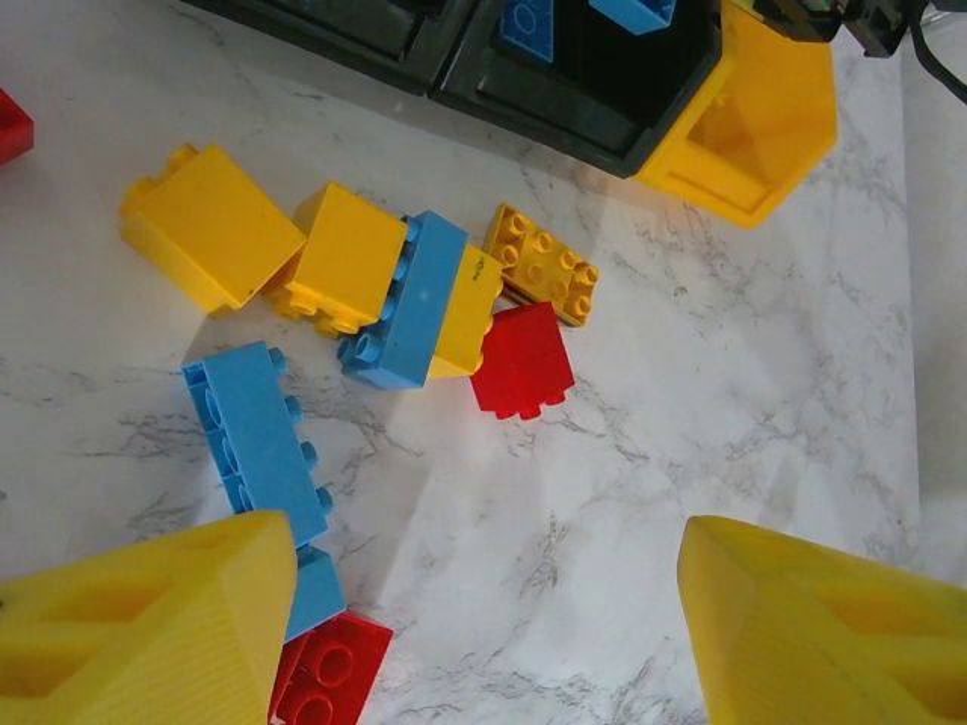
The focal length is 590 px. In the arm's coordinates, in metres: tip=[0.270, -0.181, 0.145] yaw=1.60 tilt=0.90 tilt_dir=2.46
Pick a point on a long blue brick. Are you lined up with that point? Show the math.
Long blue brick: at (250, 438)
Where the gripper would land if it went straight down: (267, 487)
Offset right in the picture ≈ -0.006 m
Offset up in the picture ≈ 0.015 m
Picture right, in the arm's axes = (cos(yaw), sin(yaw)) = (cos(1.60), sin(1.60)) = (-0.029, 1.000)
Picture up, in the arm's axes = (-sin(yaw), cos(yaw)) = (-1.000, -0.029)
Move = offset right * picture right + offset up * picture up = -0.006 * (-0.029, 1.000) + 0.015 * (-1.000, -0.029) = (-0.015, -0.006) m
New position = tip + move = (0.270, -0.181) + (-0.015, -0.006) = (0.255, -0.187) m
Distance to move = sqrt((-0.015)^2 + (-0.006)^2) = 0.016 m
Lined up (within 0.02 m)? 0.016 < 0.02, so yes
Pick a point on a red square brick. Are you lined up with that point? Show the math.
Red square brick: at (523, 360)
Where the gripper would land if it went straight down: (267, 487)
Offset right in the picture ≈ 0.099 m
Offset up in the picture ≈ 0.046 m
Picture right, in the arm's axes = (cos(yaw), sin(yaw)) = (cos(1.60), sin(1.60)) = (-0.029, 1.000)
Picture up, in the arm's axes = (-sin(yaw), cos(yaw)) = (-1.000, -0.029)
Move = offset right * picture right + offset up * picture up = 0.099 * (-0.029, 1.000) + 0.046 * (-1.000, -0.029) = (-0.049, 0.098) m
New position = tip + move = (0.270, -0.181) + (-0.049, 0.098) = (0.221, -0.083) m
Distance to move = sqrt((-0.049)^2 + 0.098^2) = 0.110 m
Lined up (within 0.02 m)? 0.110 >= 0.02, so no
